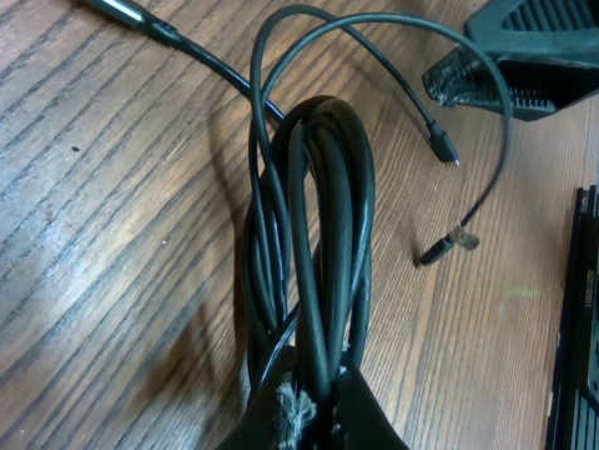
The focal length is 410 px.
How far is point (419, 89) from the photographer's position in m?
0.280

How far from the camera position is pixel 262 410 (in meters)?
0.065

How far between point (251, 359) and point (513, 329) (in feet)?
0.819

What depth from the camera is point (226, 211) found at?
0.173m

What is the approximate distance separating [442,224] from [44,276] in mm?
230

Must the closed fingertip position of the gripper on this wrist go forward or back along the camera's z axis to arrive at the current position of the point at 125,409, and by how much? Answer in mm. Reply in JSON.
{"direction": "forward", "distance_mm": 44}

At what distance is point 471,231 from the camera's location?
298 millimetres

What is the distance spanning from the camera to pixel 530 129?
402 mm

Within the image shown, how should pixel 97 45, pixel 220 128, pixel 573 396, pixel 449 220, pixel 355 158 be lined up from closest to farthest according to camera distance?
pixel 355 158 → pixel 97 45 → pixel 220 128 → pixel 449 220 → pixel 573 396

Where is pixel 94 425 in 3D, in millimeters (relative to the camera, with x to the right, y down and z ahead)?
(-66, 64, 133)

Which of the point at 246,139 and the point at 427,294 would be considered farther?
the point at 427,294

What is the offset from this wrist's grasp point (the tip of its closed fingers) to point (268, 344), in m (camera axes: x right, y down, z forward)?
(-0.016, 0.011, 0.059)

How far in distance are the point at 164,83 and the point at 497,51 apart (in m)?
0.140

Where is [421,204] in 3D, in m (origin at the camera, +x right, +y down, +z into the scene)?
(0.080, -0.013, 0.262)

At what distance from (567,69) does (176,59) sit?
0.201 metres

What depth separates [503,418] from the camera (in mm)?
290

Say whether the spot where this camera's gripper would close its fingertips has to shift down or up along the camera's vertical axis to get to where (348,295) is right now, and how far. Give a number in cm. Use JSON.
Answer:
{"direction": "up", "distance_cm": 1.9}

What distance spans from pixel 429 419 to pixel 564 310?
242 mm

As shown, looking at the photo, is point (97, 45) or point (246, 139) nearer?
point (97, 45)

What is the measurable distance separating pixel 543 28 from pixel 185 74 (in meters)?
0.155

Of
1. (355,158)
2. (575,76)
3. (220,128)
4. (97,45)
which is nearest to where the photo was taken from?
(355,158)

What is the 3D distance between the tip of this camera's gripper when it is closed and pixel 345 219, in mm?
36

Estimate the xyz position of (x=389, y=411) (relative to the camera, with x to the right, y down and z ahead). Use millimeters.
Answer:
(49, 102, 217)

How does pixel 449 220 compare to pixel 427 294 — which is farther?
pixel 449 220

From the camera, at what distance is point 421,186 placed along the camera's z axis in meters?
0.265

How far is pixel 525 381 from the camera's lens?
1.049ft

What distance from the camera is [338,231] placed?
0.300 ft
